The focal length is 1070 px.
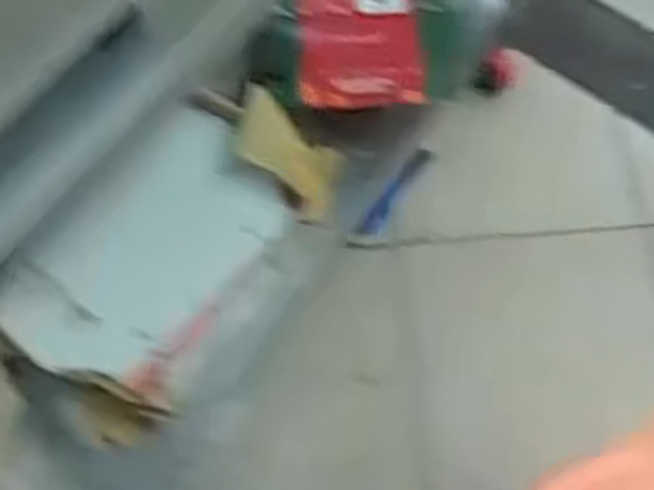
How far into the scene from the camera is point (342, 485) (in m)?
1.467

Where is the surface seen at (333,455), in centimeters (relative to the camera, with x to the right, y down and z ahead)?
(1.0, 28.3, 148.6)

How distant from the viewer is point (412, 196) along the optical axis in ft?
5.526

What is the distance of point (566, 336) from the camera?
5.189 ft

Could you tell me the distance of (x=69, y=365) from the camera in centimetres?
123.7

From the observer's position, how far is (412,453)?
1.497m

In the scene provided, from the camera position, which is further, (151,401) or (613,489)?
(151,401)

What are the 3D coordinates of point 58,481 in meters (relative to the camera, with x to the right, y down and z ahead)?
(-0.325, 0.285, 1.360)

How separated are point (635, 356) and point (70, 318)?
2.659 feet

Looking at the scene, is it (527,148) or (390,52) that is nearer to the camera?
(390,52)

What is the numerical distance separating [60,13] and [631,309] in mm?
1064

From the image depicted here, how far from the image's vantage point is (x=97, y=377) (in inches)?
49.05

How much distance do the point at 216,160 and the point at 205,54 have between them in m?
0.549

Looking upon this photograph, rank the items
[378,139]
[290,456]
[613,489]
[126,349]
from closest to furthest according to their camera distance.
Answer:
[613,489] < [126,349] < [290,456] < [378,139]

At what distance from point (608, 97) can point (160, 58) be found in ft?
3.571

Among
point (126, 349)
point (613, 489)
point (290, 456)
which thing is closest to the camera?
point (613, 489)

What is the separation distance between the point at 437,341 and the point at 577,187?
363mm

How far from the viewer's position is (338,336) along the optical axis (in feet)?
5.105

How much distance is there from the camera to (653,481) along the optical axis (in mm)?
324

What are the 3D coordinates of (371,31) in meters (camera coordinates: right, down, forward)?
(0.065, -0.318, 1.563)

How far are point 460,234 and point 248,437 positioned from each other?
46.7 centimetres

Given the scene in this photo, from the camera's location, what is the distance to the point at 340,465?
1.480 m
